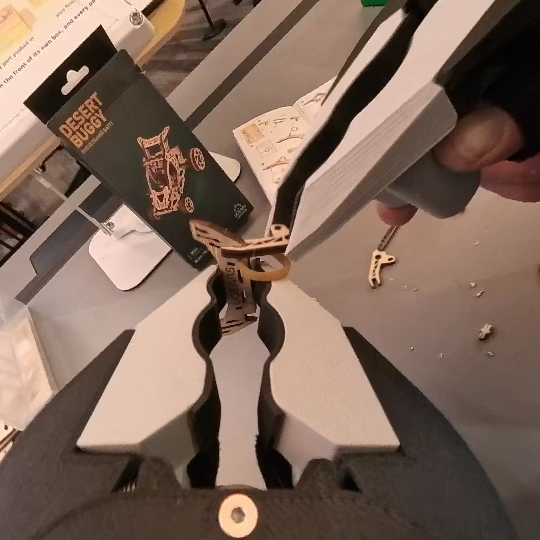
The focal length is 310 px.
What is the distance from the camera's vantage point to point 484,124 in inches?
4.11

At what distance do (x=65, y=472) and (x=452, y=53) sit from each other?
13.3 centimetres

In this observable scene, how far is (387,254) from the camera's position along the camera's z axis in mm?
272

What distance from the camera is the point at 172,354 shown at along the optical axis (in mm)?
81

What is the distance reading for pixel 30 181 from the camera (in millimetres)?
2881

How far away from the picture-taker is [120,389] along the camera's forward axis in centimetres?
6.9

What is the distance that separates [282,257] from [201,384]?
0.230ft

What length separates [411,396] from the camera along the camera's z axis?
0.074 meters

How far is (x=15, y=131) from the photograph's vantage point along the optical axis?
26.2cm

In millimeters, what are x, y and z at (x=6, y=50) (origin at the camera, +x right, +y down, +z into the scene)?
(-242, -197, 284)

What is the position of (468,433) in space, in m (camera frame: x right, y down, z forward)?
(0.114, 0.097, 0.185)

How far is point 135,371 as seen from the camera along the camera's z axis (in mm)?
74

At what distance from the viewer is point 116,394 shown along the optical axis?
0.222 ft

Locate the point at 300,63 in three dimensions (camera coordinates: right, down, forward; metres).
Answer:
(0.040, -0.302, 0.508)

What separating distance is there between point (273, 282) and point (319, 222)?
0.026 meters
